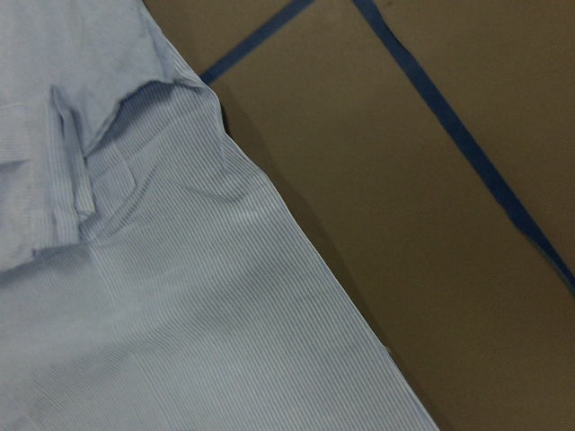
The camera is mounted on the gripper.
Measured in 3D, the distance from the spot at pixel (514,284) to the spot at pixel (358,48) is 0.168 m.
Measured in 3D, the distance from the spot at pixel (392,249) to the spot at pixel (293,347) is 0.089 m.
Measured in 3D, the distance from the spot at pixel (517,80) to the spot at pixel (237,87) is 0.171 m.
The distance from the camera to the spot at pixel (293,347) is 0.266 m.
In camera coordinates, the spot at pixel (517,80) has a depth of 0.236 m.
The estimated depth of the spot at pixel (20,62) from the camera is 0.322 m.
